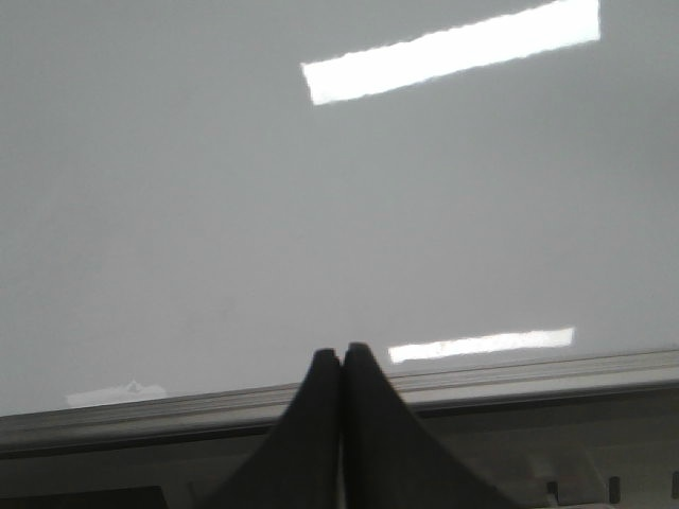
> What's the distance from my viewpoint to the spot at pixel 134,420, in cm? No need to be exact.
approximately 31cm
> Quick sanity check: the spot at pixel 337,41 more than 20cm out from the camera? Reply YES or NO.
YES
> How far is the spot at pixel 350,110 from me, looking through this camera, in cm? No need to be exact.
approximately 33cm
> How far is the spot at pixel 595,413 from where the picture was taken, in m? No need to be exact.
approximately 0.29m
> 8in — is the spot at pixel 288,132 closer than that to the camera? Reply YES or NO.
NO
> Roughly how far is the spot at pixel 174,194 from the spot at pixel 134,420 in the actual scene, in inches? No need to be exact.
approximately 6in
